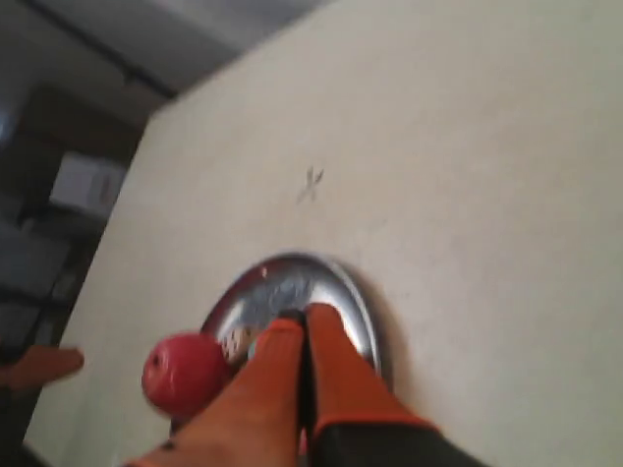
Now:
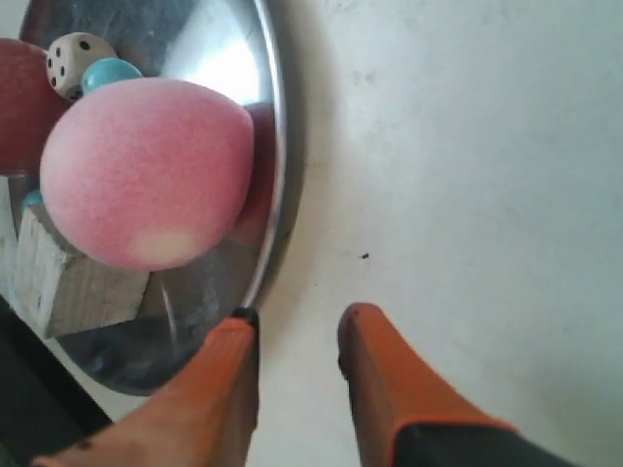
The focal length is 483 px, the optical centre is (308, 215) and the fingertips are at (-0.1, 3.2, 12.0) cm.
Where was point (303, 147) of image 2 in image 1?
[390, 369]
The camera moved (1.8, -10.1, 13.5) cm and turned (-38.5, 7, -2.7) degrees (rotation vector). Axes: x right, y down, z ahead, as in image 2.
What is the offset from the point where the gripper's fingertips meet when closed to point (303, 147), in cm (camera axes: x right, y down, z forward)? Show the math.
Match in image 1: (390, 369)
Lens distortion: small
Without the rotation = (390, 369) rotated by (38.5, -7, 2.7) degrees = (330, 34)
Disparity in y = 34 − 147 = -113 px
Pixels from centre = 34 − 215 = -181 px
Depth = (focal length × move down − pixels from centre × move ahead) ÷ disparity = (483 × (-10.1) − (-181) × 13.5) ÷ (-113) = (-4878.3 − (-2443.5)) ÷ (-113) = -2434.8 ÷ (-113) = 21.5 cm
Right of the camera = (x − centre x) × depth ÷ focal length = (303 − 308) × 21.5 ÷ 483 = -0.2 cm
Down from the camera = (y − centre y) × depth ÷ focal length = (147 − 215) × 21.5 ÷ 483 = -3.0 cm
Offset = (right, down, depth) − fingertips = (-0.2, -3.0, 21.5) − (-0.1, 3.2, 12.0) = (-0.1, -6.2, 9.5) cm
Would closing now pinch that exact spot? no
